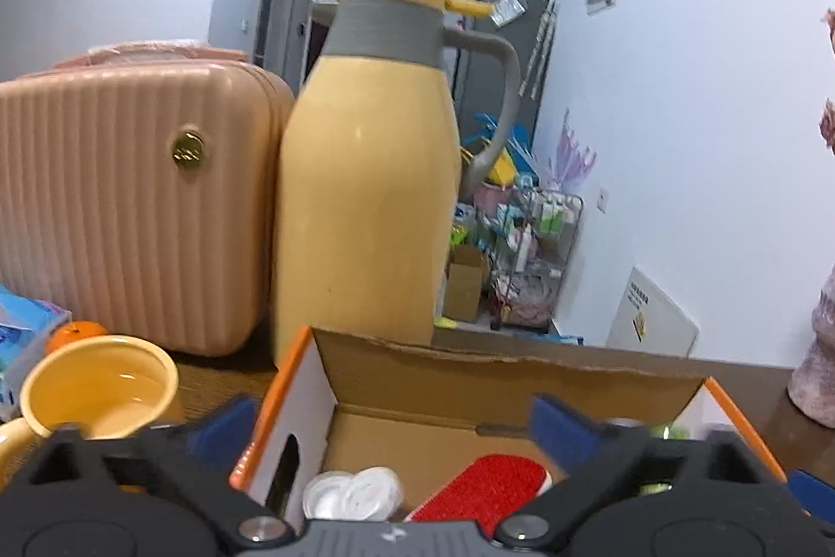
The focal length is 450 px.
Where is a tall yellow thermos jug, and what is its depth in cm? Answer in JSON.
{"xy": [365, 198], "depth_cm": 29.6}
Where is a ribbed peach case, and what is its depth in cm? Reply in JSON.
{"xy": [121, 210], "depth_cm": 28.8}
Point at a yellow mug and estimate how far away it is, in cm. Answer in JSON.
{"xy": [96, 402], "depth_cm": 23.3}
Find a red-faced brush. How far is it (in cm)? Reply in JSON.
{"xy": [481, 487], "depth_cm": 22.5}
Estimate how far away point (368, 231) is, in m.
0.31
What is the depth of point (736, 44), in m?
0.80
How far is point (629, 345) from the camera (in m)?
1.28
